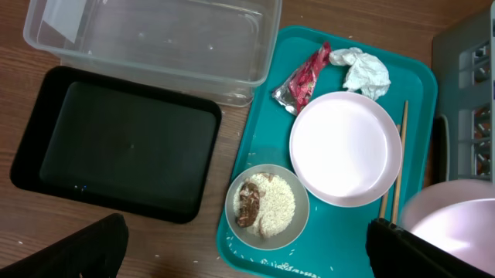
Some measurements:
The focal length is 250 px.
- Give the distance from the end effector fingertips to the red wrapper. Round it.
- 35 centimeters
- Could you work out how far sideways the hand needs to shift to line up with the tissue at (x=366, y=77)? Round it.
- 19 centimeters to the right
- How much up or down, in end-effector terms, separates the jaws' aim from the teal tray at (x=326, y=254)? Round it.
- 26 centimeters down
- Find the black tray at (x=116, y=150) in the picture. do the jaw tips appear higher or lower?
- lower
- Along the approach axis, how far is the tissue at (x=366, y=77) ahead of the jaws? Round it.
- 34 centimeters
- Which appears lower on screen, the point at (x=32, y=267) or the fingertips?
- the point at (x=32, y=267)
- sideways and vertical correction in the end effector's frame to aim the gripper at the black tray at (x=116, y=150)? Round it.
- 21 centimeters to the left, then 12 centimeters down
